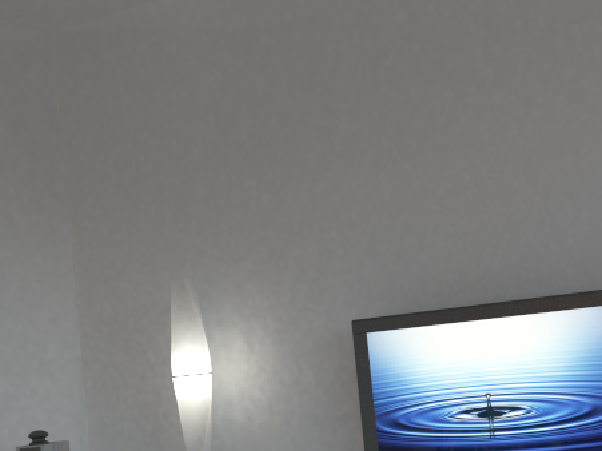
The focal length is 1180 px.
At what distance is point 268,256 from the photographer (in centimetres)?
626

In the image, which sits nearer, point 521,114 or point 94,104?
point 521,114

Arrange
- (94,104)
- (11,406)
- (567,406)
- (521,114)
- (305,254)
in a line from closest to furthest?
(567,406)
(521,114)
(305,254)
(11,406)
(94,104)

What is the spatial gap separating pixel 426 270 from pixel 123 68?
2301 millimetres

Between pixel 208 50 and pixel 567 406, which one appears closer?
pixel 567 406

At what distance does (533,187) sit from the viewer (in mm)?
5410

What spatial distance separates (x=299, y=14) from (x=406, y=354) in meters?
1.91

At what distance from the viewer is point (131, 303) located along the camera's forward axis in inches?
268

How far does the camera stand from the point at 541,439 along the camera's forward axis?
507 cm

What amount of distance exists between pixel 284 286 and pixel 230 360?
55 cm

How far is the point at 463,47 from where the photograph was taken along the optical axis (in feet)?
18.5

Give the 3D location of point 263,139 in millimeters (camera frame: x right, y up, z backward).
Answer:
(-196, 452, -6309)

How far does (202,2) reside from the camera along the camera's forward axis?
6.58 meters

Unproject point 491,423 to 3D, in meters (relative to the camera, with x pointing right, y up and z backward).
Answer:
(0.85, -0.88, -5.21)

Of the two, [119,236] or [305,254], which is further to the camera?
[119,236]

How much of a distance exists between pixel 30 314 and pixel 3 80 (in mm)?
1338

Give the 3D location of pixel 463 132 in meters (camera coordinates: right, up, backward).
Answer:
(0.77, 0.44, -5.63)

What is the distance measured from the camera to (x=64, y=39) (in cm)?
718

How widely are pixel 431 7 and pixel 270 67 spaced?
982 mm

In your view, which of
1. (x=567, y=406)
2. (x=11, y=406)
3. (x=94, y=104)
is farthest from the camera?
(x=94, y=104)

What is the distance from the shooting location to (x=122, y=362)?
269 inches

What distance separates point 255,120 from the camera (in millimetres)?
6343

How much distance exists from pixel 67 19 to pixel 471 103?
263cm
